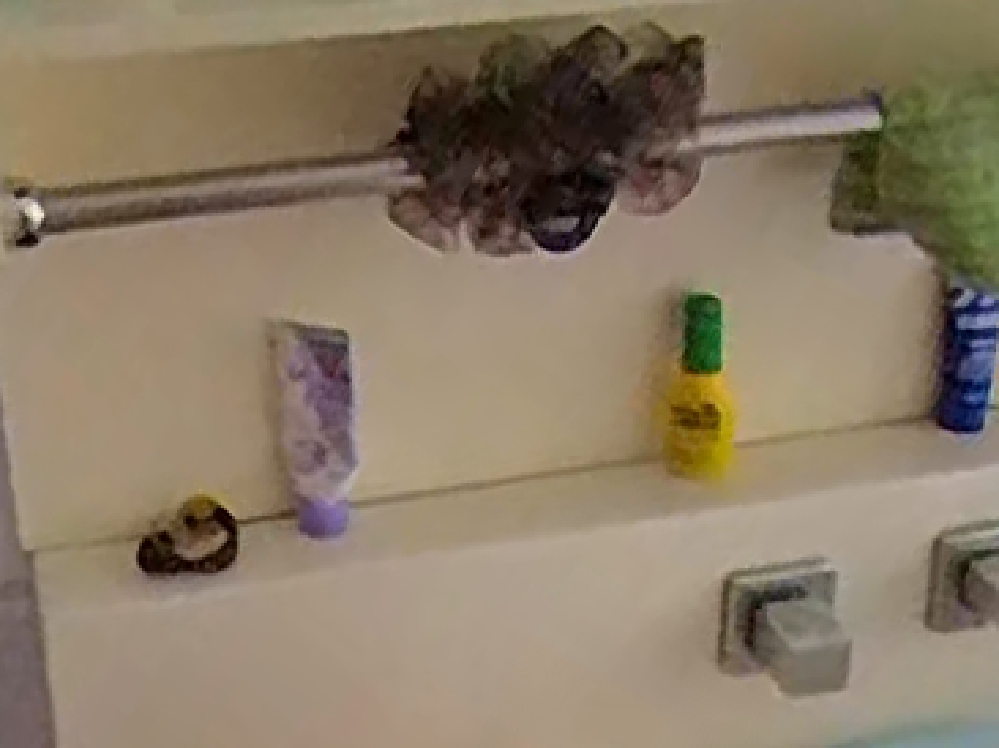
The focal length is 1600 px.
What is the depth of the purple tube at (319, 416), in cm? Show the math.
Opposite edges: (310, 323), (323, 538)
Real size ≈ 10.5 cm
Size in the image = √((323 − 310)² + (538 − 323)²) = 215 px
Distance from the camera = focal length × real size ÷ size in the image = 1600 × 10.5 ÷ 215 = 78.1 cm
